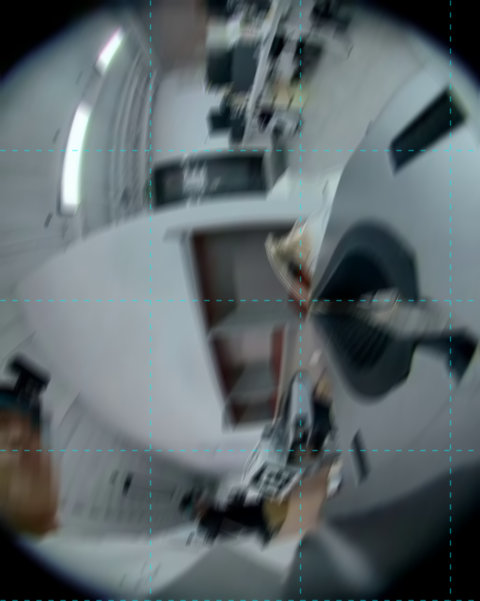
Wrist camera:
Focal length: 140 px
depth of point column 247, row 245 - 41 cm
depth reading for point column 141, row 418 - 78 cm
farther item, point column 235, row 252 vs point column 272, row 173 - point column 272, row 173
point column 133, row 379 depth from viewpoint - 60 cm
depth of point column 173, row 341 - 51 cm
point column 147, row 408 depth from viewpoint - 71 cm
